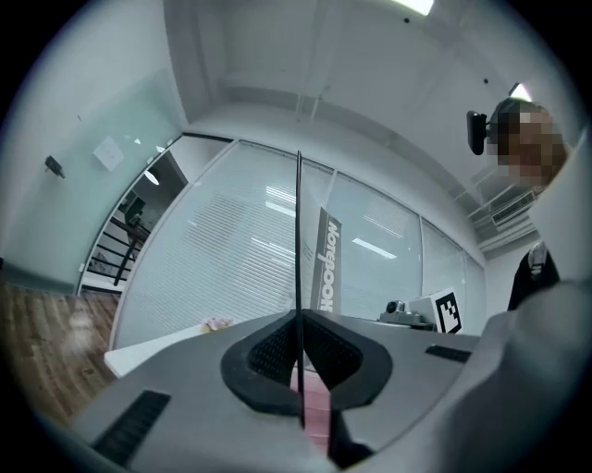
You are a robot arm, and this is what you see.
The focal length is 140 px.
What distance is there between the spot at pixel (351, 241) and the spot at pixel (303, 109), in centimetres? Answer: 186.6 cm
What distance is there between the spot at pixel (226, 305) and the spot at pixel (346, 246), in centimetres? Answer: 86.6 cm
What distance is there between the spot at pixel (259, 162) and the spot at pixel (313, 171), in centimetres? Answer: 49.6 cm
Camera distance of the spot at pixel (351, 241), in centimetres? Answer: 98.8 cm
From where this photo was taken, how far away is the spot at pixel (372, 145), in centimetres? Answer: 155.2 cm
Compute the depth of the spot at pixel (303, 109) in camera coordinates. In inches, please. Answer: 59.2 in
